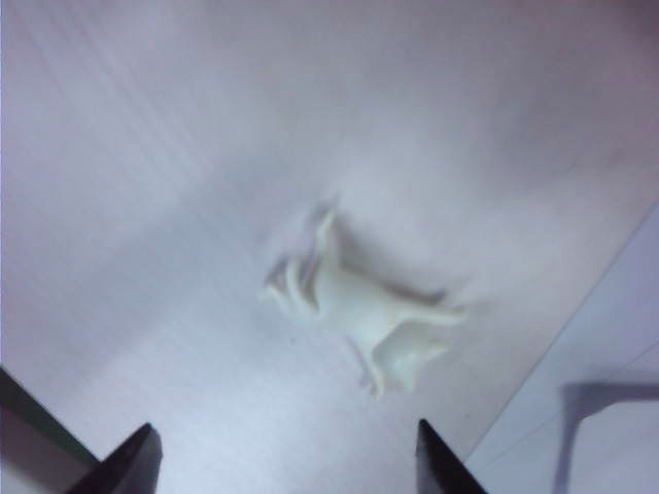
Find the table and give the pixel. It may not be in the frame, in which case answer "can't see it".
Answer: (155, 207)
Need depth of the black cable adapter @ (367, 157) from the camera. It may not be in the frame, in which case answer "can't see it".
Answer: can't see it
